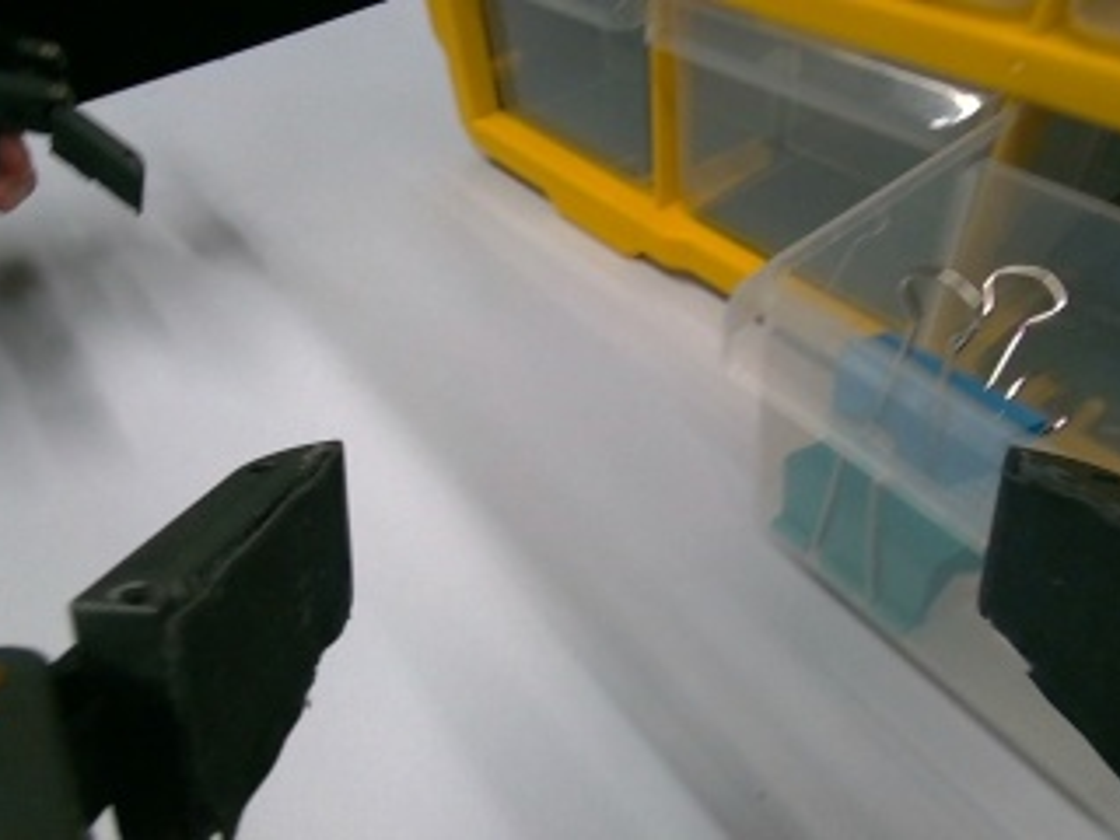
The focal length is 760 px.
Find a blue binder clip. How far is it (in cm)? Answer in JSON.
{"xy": [862, 530], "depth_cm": 17.2}
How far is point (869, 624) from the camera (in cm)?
20.3
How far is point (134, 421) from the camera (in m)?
0.282
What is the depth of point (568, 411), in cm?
26.4
